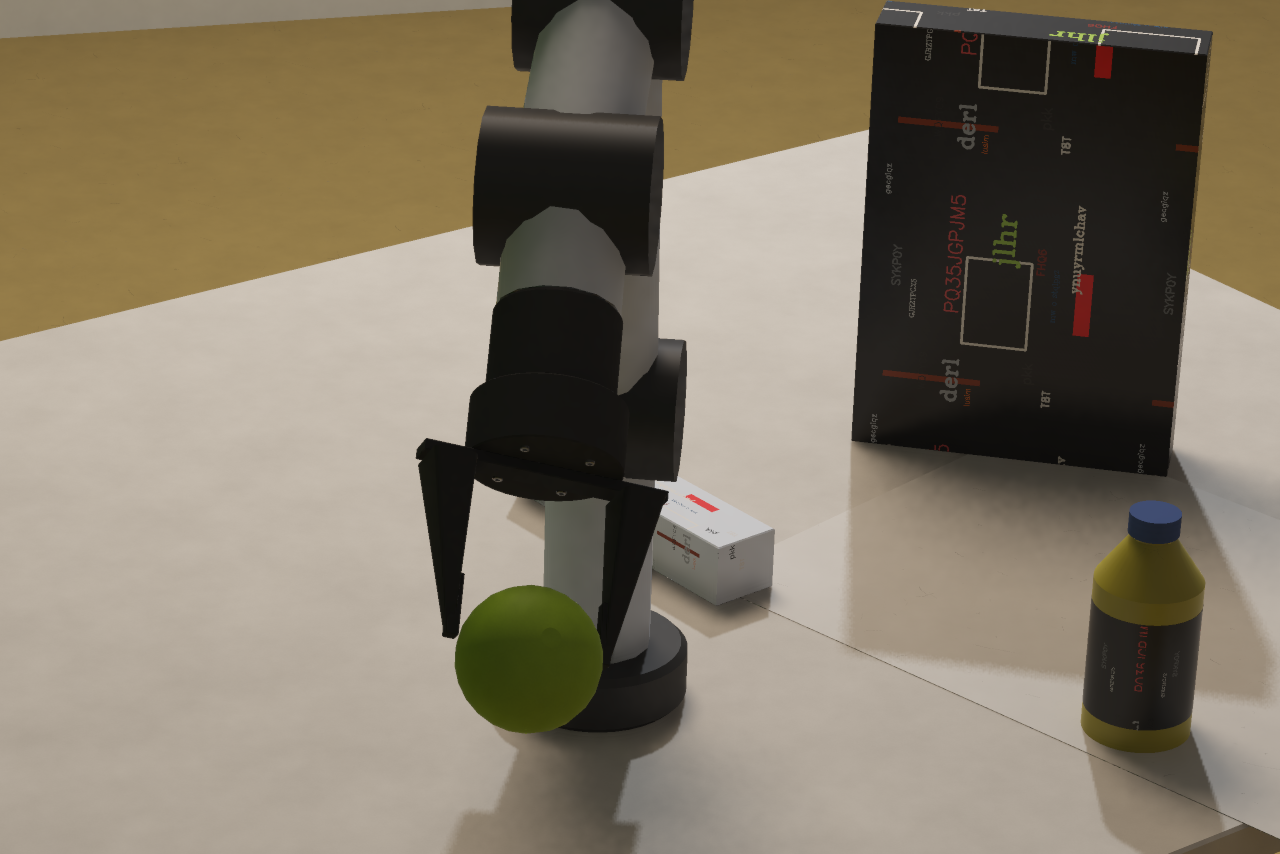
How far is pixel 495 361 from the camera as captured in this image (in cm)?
191.8

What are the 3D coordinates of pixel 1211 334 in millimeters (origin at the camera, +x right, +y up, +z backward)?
(415, 67, -2794)

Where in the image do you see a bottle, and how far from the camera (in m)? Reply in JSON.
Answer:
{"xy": [1143, 637], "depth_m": 2.200}

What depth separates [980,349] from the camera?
256.1 centimetres

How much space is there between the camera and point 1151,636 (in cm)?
219.9

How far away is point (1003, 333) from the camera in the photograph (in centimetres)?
255.3

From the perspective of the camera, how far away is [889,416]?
2.60 metres

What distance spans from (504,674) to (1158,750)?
0.55 metres

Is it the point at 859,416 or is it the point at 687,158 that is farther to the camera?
the point at 687,158

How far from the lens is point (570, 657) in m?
1.84

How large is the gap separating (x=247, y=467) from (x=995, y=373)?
50.0 centimetres

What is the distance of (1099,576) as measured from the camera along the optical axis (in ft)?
7.26

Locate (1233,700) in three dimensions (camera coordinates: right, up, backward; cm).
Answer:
(35.3, -16.3, -229.2)

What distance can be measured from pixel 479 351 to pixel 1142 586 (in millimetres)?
684

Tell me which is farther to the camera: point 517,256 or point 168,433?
point 168,433

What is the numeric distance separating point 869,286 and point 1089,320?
147 millimetres

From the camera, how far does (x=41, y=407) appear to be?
262.1cm

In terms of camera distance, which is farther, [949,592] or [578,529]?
[949,592]
